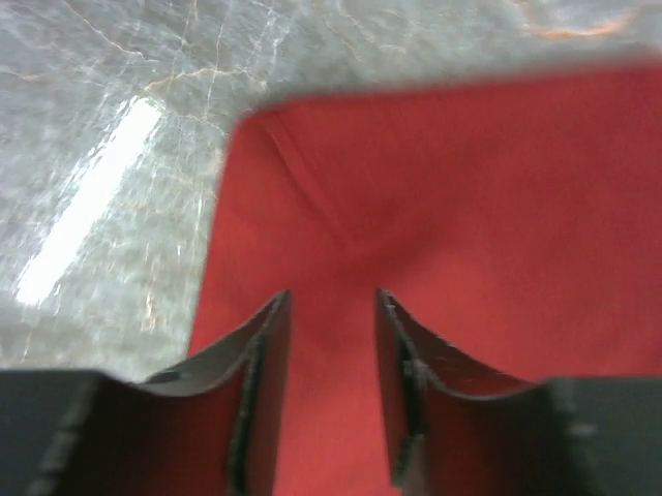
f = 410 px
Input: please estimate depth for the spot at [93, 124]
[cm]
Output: 20.2 cm
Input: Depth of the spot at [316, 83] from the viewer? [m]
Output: 0.225 m
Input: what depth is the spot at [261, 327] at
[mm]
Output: 106 mm
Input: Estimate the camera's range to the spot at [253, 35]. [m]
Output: 0.209 m
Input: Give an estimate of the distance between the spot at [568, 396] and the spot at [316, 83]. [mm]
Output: 221 mm
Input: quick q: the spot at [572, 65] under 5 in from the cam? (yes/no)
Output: no
